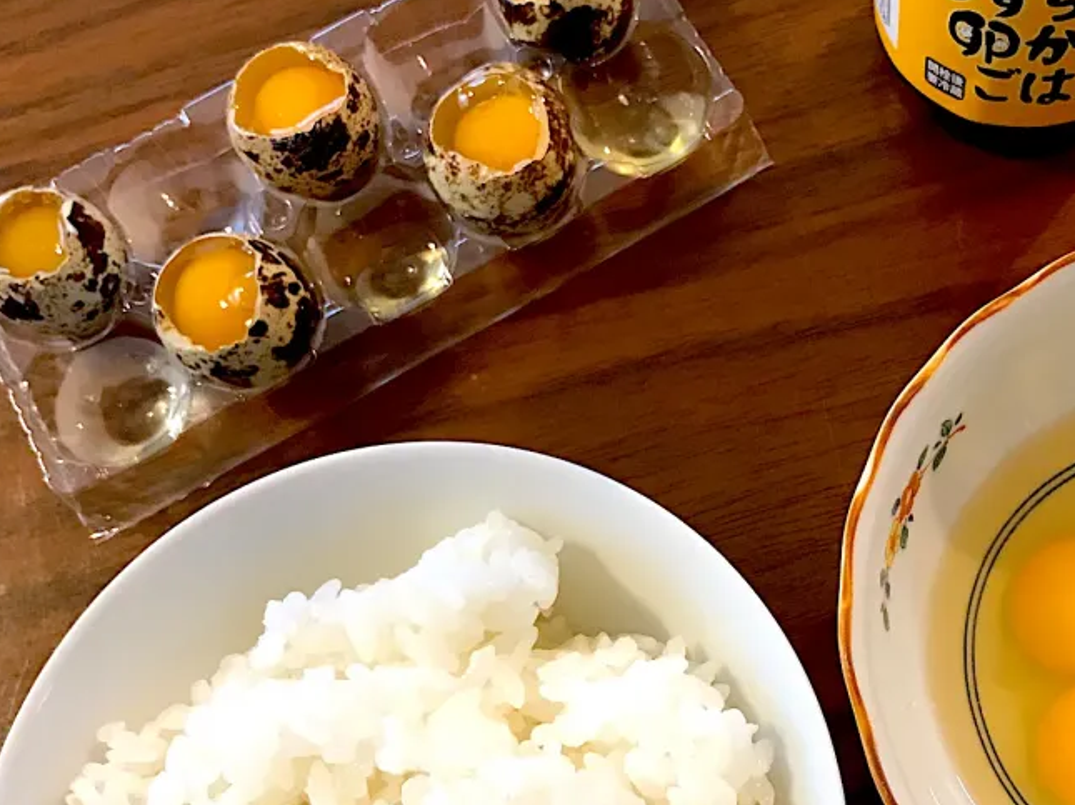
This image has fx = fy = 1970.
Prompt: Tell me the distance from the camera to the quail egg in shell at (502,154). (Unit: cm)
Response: Depth: 34.4 cm.

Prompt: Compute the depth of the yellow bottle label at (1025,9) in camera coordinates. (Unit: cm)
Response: It's 31.0 cm away.

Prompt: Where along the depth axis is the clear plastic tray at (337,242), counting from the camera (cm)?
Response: The depth is 36.5 cm.

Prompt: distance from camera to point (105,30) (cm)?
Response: Its depth is about 37.4 cm.

